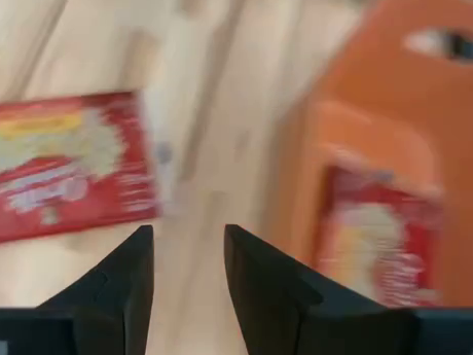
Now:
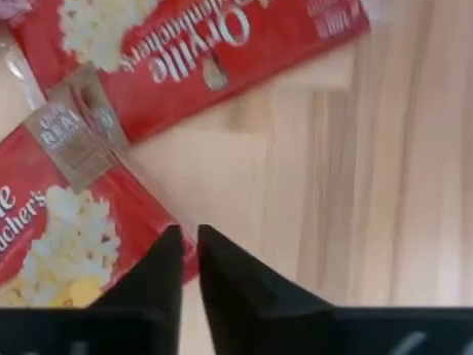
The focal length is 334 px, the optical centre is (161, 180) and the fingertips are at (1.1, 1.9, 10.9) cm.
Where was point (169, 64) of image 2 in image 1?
[21, 200]
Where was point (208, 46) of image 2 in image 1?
[52, 196]
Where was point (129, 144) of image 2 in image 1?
out of view
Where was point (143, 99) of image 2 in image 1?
out of view
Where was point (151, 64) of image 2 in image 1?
[9, 196]
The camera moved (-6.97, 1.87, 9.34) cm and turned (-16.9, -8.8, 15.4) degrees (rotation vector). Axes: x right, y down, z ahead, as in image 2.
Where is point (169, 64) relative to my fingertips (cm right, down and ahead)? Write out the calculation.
Match in image 1: (21, 200)
Lens distortion: small
With the camera's turn undone = (21, 200) rotated by (16.9, 8.8, -15.4) degrees = (73, 131)
Shift in x = 73 - 169 = -96 px
Pixels from centre = 73 - 161 = -88 px
Depth = (focal length * move right - pixels from centre * move ahead) / shift = (334 * (-6.97) - (-88) * 9.34) / (-96) = (-2327.98 - (-821.92)) / (-96) = -1506.06 / (-96) = 15.7 cm
Right of the camera = (x - centre x) * depth / focal length = (169 - 161) * 15.7 / 334 = 0.4 cm
Down from the camera = (y - centre y) * depth / focal length = (64 - 180) * 15.7 / 334 = -5.5 cm
Offset = (right, down, depth) - fingertips = (0.4, -5.5, 15.7) - (1.1, 1.9, 10.9) = (-0.7, -7.4, 4.8) cm
Would the fingertips close on that exact spot? no
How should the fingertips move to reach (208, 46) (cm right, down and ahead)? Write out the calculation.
Match in image 1: (52, 196)
Lens distortion: small
With the camera's turn undone = (52, 196) rotated by (16.9, 8.8, -15.4) degrees = (100, 120)
Shift in x = 100 - 208 = -108 px
Pixels from centre = 100 - 161 = -61 px
Depth = (focal length * move right - pixels from centre * move ahead) / shift = (334 * (-6.97) - (-61) * 9.34) / (-108) = (-2327.98 - (-569.74)) / (-108) = -1758.24 / (-108) = 16.3 cm
Right of the camera = (x - centre x) * depth / focal length = (208 - 161) * 16.3 / 334 = 2.3 cm
Down from the camera = (y - centre y) * depth / focal length = (46 - 180) * 16.3 / 334 = -6.5 cm
Offset = (right, down, depth) - fingertips = (2.3, -6.5, 16.3) - (1.1, 1.9, 10.9) = (1.2, -8.4, 5.4) cm
Would the fingertips close on that exact spot? no
